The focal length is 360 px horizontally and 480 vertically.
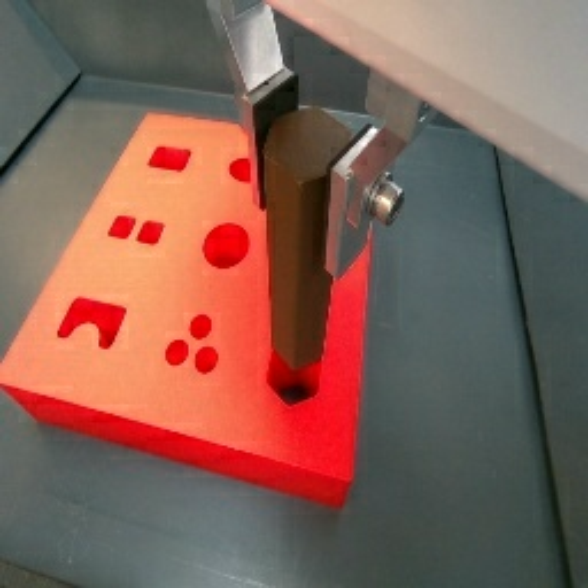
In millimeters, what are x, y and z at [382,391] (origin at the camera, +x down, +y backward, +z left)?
(56, -272, -72)

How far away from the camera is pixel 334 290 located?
0.837 ft

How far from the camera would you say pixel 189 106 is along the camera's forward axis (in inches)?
17.69

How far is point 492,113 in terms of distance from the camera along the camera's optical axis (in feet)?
0.212

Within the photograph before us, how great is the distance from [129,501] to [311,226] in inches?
7.81

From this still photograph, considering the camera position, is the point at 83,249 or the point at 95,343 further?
the point at 83,249

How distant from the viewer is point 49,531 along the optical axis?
0.755 ft

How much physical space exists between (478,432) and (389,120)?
0.221 meters

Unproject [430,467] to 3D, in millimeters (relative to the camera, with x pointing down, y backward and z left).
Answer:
(90, -247, -99)

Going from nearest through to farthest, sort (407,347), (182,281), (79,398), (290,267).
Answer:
(290,267), (79,398), (182,281), (407,347)

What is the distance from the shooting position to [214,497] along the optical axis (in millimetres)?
239

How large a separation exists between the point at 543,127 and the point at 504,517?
23.7 cm

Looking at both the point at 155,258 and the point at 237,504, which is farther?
the point at 155,258

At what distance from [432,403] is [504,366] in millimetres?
67

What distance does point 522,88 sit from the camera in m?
0.060

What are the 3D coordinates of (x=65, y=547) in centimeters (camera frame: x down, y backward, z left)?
(12.1, -22.6, 14.1)

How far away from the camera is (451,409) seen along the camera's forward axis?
26.5 centimetres

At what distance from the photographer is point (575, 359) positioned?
0.249 m

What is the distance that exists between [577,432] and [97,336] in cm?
32.1

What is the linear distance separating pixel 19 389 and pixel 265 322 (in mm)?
159

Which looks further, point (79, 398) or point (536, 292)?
point (536, 292)

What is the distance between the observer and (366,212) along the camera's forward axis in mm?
115

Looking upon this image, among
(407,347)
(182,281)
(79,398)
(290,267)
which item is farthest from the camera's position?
(407,347)
